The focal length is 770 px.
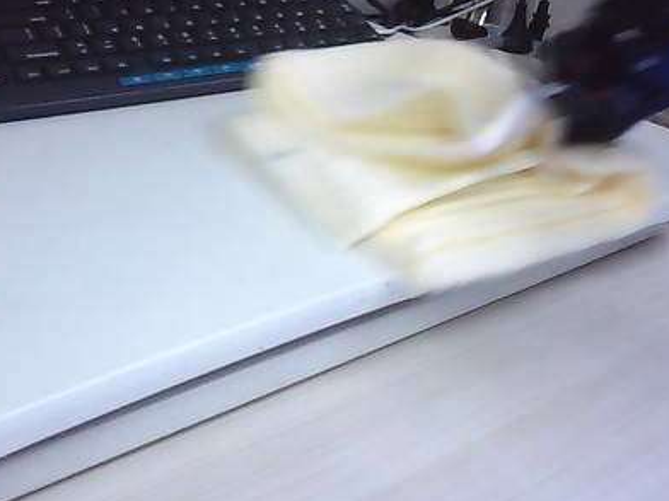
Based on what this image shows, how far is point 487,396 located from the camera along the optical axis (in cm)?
36.5

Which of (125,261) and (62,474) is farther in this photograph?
(125,261)

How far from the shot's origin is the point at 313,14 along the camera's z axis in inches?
24.01

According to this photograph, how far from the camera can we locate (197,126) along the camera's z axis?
0.476 m

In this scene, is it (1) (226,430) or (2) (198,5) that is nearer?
(1) (226,430)

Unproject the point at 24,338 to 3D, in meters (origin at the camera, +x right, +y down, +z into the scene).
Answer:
(-0.115, 0.032, 0.281)

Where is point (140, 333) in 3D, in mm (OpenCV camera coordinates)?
(-74, 32, 293)

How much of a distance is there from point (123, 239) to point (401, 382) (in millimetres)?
147

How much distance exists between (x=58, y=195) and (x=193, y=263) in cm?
9.1

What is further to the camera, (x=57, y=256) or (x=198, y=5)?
(x=198, y=5)

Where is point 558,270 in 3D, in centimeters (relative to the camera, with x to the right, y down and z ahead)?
(13.0, 1.2, 45.8)

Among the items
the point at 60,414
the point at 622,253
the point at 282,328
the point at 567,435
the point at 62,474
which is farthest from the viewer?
the point at 622,253

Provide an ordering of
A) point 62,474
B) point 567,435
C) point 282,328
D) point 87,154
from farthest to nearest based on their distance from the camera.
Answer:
point 87,154
point 567,435
point 282,328
point 62,474

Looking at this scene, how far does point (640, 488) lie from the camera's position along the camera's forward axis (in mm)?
324

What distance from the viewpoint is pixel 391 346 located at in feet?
1.284

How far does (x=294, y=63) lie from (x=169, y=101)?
0.103 meters

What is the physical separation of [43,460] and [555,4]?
698 mm

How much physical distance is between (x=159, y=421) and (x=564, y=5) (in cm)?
65.1

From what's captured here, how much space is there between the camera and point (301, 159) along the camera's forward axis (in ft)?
1.353

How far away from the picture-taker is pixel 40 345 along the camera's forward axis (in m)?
0.279

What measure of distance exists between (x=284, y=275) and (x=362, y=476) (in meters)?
0.092

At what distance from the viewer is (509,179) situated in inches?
15.36

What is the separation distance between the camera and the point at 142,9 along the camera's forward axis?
54.6cm
